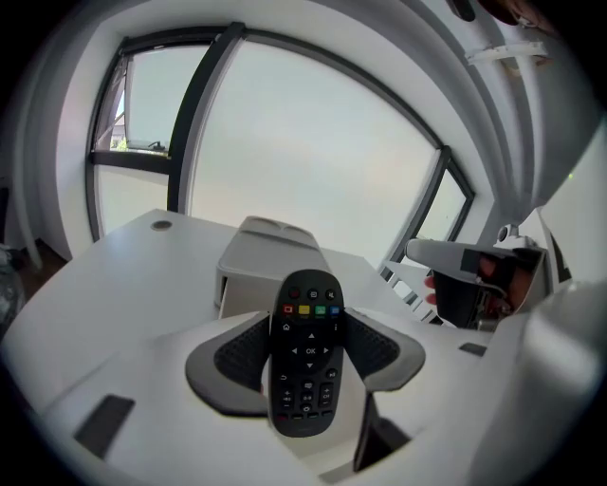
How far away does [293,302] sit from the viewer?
4.02 inches

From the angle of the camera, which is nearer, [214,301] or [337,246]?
[214,301]

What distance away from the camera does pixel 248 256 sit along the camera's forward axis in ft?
0.708

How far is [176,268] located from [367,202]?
40.01 inches

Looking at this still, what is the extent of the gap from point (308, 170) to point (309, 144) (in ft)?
0.460

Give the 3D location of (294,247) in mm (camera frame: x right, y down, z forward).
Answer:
(-21, 11, 311)

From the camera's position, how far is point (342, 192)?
84.2 centimetres

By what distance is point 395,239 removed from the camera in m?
1.115

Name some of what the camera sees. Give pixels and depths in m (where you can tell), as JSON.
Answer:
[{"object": "container", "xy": [266, 258], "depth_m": 0.231}, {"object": "remote control", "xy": [306, 351], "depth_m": 0.093}, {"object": "table", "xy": [124, 266]}]

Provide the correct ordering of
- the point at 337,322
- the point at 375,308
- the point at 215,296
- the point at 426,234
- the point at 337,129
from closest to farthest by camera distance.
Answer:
the point at 337,322 < the point at 215,296 < the point at 375,308 < the point at 337,129 < the point at 426,234

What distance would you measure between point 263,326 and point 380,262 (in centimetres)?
133.2

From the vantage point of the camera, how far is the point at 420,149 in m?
0.789

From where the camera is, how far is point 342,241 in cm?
101.4

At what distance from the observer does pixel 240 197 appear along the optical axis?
740 millimetres

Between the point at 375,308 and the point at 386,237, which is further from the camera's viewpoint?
the point at 386,237

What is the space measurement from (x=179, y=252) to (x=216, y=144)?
64.2 cm

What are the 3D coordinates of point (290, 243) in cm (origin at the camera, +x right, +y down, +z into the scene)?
(-3.1, 0.3, 31.9)

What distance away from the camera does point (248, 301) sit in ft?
0.563
